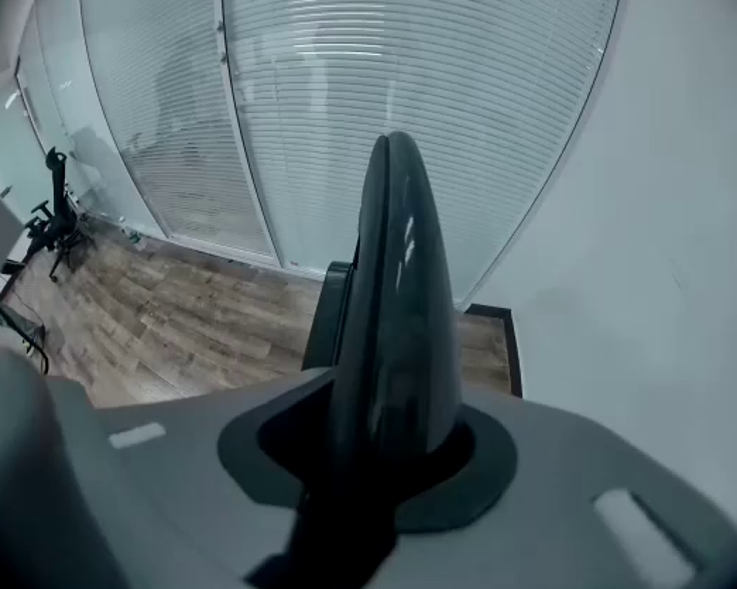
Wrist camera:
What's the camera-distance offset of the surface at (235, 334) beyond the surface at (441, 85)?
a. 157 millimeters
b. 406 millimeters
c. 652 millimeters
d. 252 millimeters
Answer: c
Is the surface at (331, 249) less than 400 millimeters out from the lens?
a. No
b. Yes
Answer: a
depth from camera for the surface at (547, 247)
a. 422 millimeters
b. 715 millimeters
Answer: b
